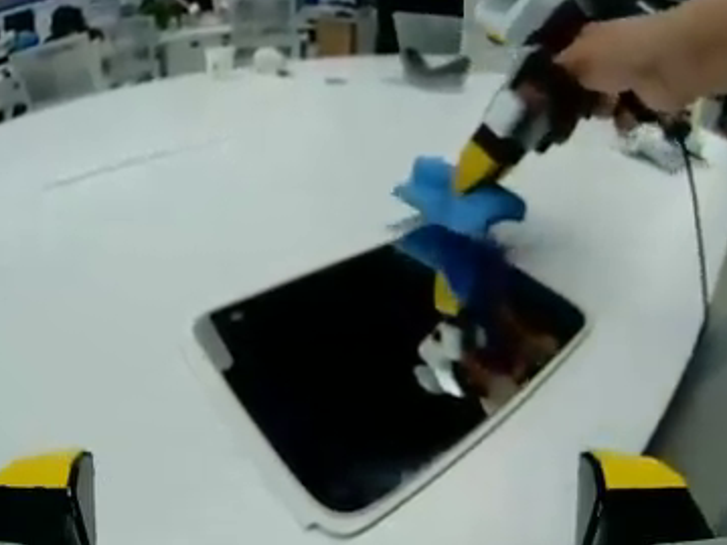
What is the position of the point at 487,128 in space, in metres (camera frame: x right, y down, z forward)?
(0.093, -0.106, 0.299)

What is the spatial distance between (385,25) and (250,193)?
1540 mm

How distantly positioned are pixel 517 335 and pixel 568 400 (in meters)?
0.056

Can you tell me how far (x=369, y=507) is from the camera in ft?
0.560

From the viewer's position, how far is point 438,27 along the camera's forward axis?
1380 mm

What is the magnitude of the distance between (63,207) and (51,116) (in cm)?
58.0

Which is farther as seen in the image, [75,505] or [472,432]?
[472,432]

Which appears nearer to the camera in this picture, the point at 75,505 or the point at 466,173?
the point at 75,505

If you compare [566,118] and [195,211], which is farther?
[195,211]

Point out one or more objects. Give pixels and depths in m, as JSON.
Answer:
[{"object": "white table", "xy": [59, 278], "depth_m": 0.286}, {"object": "cloth", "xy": [464, 203], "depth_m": 0.330}]

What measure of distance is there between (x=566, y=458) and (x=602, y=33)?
0.270 m

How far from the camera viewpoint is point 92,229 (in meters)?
0.349

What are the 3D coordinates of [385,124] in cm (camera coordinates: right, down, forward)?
(3.8, -23.1, 64.8)

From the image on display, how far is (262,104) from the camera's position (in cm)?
72.3

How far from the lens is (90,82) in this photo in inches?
64.95

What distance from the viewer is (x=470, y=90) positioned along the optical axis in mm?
974

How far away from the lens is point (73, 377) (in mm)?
213

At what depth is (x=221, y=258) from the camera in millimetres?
324
